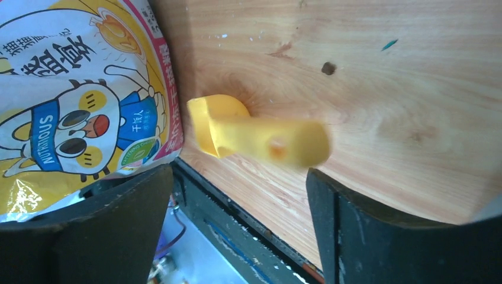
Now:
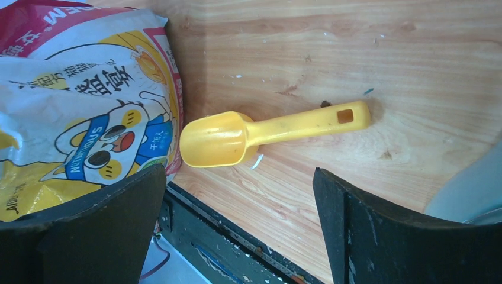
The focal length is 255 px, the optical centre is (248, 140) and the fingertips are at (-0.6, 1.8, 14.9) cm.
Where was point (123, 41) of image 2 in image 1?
[81, 4]
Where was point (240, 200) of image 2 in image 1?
[242, 182]
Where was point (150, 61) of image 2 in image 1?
[117, 26]
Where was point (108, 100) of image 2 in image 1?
[56, 81]
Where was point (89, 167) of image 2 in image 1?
[64, 156]
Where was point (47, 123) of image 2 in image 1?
out of view
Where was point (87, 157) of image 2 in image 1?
[57, 146]
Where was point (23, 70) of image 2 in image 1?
out of view
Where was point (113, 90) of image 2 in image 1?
[70, 68]
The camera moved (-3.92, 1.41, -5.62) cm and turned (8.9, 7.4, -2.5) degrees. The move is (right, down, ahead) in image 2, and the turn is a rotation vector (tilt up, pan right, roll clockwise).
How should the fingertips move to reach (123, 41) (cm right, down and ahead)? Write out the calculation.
Same point in image 1: (81, 4)
Lens distortion: small
Without the rotation = (81, 4) rotated by (-8.9, -7.4, 2.5) degrees = (50, 34)
Disparity in x = 50 - 123 = -73 px
Pixels from centre = 50 - 248 = -198 px
Depth = (focal length * move right - pixels from centre * move ahead) / disparity = (255 * (-3.92) - (-198) * (-5.62)) / (-73) = (-999.6 - 1112.76) / (-73) = -2112.36 / (-73) = 28.9 cm
Right of the camera: about -14.3 cm
Down from the camera: about -11.3 cm
From the fingertips = (right, down, depth) - fingertips = (-14.3, -11.3, 28.9) - (-0.6, 1.8, 14.9) = (-13.7, -13.1, 14.0) cm
If I closed now, would that point be between the fingertips? no
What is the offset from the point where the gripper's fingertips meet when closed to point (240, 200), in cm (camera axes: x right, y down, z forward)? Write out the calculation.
Same point in image 1: (242, 182)
Lens distortion: small
Without the rotation = (242, 182) rotated by (-8.9, -7.4, 2.5) degrees = (205, 224)
Disparity in x = 205 - 240 = -35 px
Pixels from centre = 205 - 248 = -43 px
Depth = (focal length * move right - pixels from centre * move ahead) / disparity = (255 * (-3.92) - (-43) * (-5.62)) / (-35) = (-999.6 - 241.66) / (-35) = -1241.26 / (-35) = 35.5 cm
Right of the camera = (x - centre x) * depth / focal length = (240 - 248) * 35.5 / 255 = -1.1 cm
Down from the camera = (y - centre y) * depth / focal length = (200 - 140) * 35.5 / 255 = 8.4 cm
From the fingertips = (right, down, depth) - fingertips = (-1.1, 8.4, 35.5) - (-0.6, 1.8, 14.9) = (-0.5, 6.6, 20.6) cm
If I closed now, would that point be between the fingertips? no
